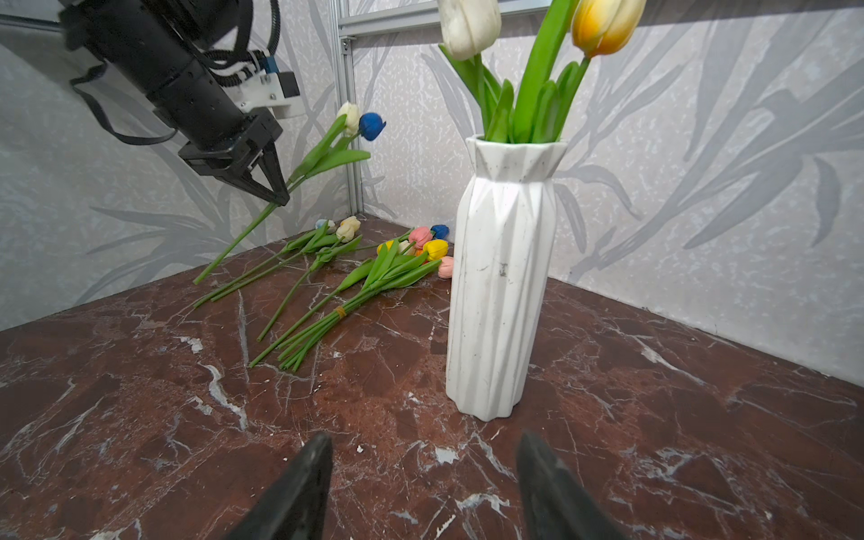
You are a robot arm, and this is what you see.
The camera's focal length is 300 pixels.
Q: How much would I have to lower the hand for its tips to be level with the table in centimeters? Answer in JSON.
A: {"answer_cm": 17.9}
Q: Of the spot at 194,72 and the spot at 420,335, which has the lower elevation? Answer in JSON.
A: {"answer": "spot at 420,335"}
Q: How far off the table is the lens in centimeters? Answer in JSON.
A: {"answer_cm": 26.9}
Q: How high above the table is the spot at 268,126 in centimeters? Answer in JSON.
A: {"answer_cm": 23.8}
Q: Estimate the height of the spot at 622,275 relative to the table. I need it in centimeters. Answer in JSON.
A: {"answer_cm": 2.2}
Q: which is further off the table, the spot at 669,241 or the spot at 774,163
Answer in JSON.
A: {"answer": "spot at 774,163"}
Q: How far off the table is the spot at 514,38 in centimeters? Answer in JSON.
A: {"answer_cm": 34.2}
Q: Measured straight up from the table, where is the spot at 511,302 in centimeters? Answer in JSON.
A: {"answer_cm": 13.5}
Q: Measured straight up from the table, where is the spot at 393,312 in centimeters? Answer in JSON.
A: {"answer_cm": 0.0}
